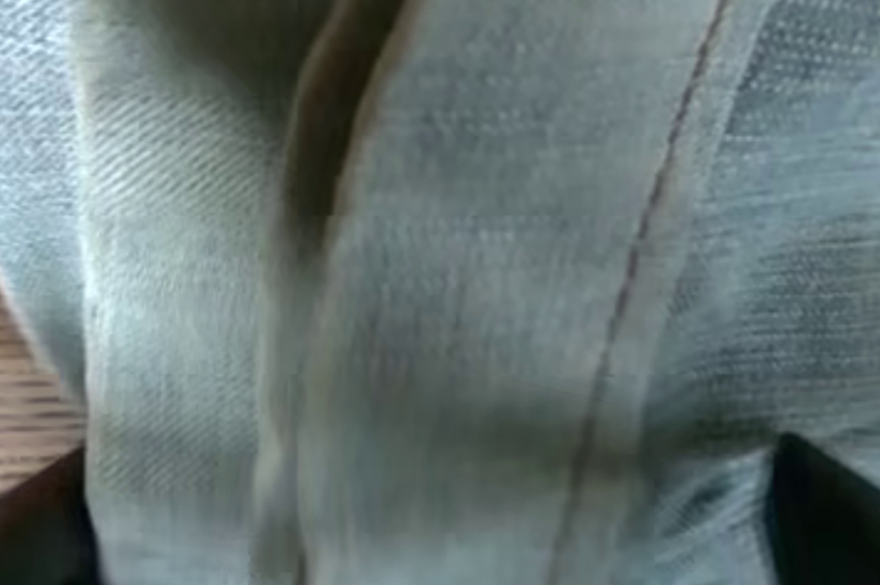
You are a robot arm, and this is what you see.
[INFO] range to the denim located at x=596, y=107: 9.3 cm
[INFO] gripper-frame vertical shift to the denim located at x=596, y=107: 3.9 cm up
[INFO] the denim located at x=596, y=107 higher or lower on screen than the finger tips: higher
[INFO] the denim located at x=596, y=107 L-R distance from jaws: 1.7 cm right
